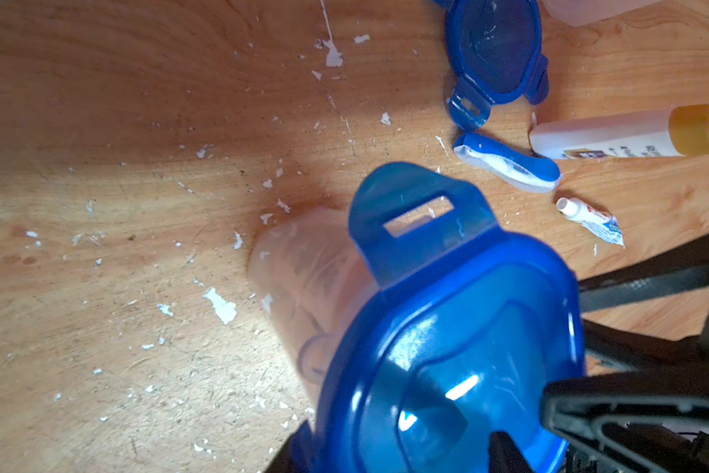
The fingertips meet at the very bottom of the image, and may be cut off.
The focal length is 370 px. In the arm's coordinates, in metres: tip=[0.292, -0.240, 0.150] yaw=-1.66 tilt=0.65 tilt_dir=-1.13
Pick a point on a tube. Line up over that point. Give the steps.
Tube: pixel (590, 220)
Going straight down, the gripper lands at: (271, 305)
Offset right in the picture ≈ 0.267 m
Offset up in the picture ≈ 0.030 m
Picture right, in the arm's axes = (cos(yaw), sin(yaw)) = (cos(-1.66), sin(-1.66)) = (-0.089, -0.996)
Picture up, in the arm's axes = (-sin(yaw), cos(yaw)) = (0.996, -0.089)
Move = offset right * picture right + offset up * picture up = 0.267 * (-0.089, -0.996) + 0.030 * (0.996, -0.089) = (0.006, -0.269) m
Goal = tip + move = (0.292, -0.240) + (0.006, -0.269) = (0.298, -0.509) m
Length of the move = sqrt(0.006^2 + (-0.269)^2) = 0.269 m
Lined up to begin with (within 0.02 m)? 0.269 >= 0.02, so no
